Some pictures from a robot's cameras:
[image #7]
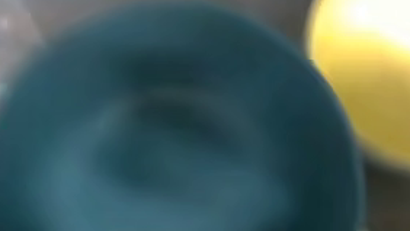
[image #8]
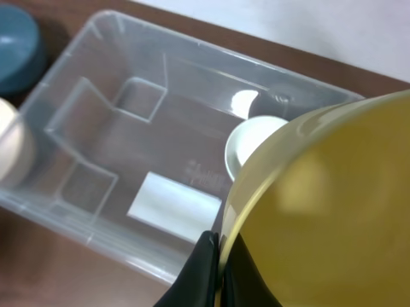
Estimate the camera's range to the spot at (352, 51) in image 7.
277 millimeters

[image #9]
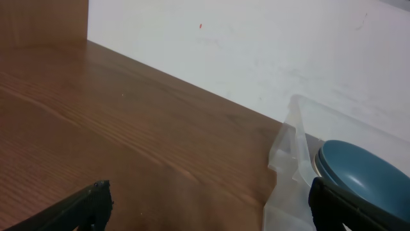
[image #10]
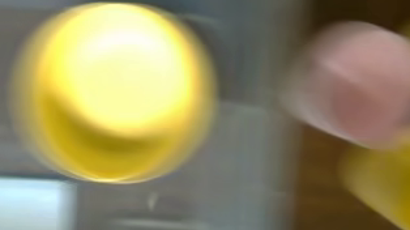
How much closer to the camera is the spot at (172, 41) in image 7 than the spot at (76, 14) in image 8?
327 millimeters

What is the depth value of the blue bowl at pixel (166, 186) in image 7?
257 millimeters

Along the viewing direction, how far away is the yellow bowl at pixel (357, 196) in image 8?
133 millimeters

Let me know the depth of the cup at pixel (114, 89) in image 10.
294 millimeters

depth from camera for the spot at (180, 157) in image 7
258 millimeters

